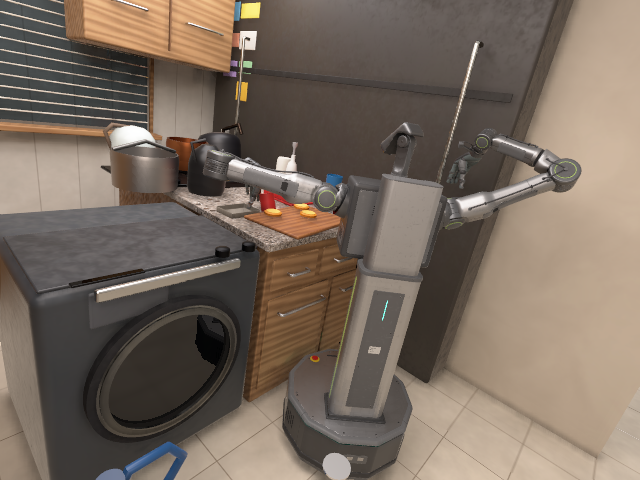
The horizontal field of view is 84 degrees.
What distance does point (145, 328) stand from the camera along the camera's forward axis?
1154 millimetres

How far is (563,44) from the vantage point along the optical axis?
1693 millimetres

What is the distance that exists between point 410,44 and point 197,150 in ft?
4.221

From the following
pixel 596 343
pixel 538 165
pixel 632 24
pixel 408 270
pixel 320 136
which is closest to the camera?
pixel 408 270

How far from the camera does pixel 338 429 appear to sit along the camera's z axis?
143.4cm

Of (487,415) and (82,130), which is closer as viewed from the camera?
(487,415)

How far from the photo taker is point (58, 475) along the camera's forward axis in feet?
3.770

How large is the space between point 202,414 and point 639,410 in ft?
8.828

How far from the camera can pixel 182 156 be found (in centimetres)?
227.7

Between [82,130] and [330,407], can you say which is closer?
[330,407]

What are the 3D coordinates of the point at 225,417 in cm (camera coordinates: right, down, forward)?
(-45.3, 85.1, 170.5)

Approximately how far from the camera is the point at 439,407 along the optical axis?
6.589 ft

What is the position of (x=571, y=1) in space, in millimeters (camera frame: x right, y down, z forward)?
(1149, -1090, 1625)

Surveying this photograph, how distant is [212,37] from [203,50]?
12.4cm

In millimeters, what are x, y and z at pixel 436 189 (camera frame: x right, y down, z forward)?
(388, -168, 1184)

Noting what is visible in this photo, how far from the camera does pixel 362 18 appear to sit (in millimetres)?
2079

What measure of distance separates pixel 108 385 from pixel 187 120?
263.3 centimetres

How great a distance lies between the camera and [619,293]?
5.554ft

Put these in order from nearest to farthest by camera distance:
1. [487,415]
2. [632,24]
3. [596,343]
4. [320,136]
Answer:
[632,24] → [596,343] → [487,415] → [320,136]

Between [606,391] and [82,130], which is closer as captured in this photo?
[606,391]

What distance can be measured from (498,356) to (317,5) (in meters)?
2.445

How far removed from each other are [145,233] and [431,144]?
1.475 m

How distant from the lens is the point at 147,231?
4.692ft
